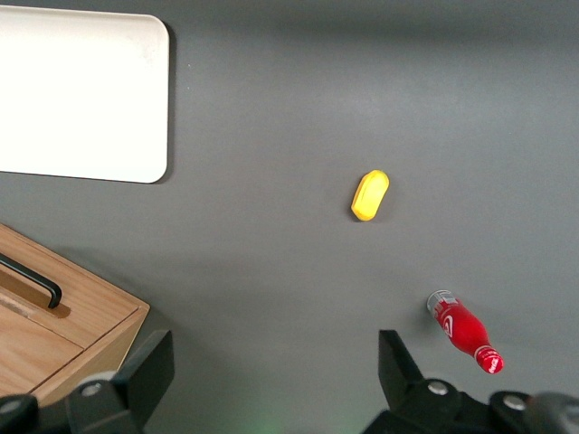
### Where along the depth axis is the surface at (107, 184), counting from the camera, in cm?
59.9 cm

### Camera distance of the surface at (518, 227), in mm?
585 mm

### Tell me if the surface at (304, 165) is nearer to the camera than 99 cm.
yes

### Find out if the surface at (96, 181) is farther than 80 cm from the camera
no

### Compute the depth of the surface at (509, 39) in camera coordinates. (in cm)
53.9 cm

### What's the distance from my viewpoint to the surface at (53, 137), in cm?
58.9 cm

